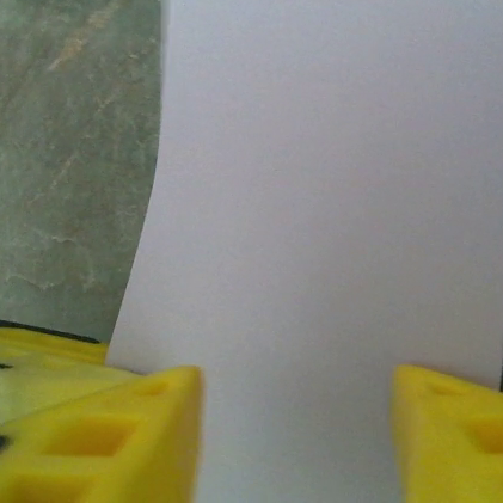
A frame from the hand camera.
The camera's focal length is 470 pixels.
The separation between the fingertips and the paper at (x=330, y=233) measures 35 mm.
